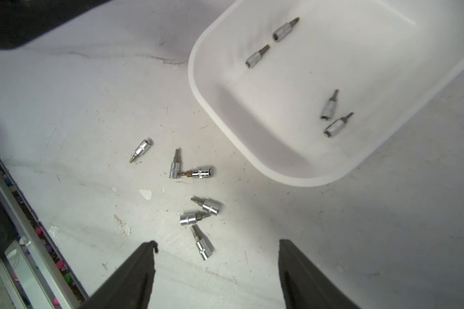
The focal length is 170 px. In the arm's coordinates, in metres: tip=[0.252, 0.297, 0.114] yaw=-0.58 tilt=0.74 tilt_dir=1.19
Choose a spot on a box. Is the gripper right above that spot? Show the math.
Box: at (290, 103)
Going straight down, the gripper lands at: (231, 225)
Offset right in the picture ≈ 0.070 m
Offset up in the picture ≈ 0.126 m
Picture right, in the arm's axes = (cos(yaw), sin(yaw)) = (cos(-0.58), sin(-0.58)) = (0.836, -0.548)
Picture up, in the arm's axes = (-sin(yaw), cos(yaw)) = (0.548, 0.836)
Move = offset right × picture right + offset up × picture up = 0.070 × (0.836, -0.548) + 0.126 × (0.548, 0.836) = (0.128, 0.067) m
Goal = tip + move = (0.252, 0.297) + (0.128, 0.067) = (0.380, 0.364) m
Length of the move = √(0.128² + 0.067²) = 0.144 m
Lined up (within 0.02 m)? 0.144 ≥ 0.02, so no
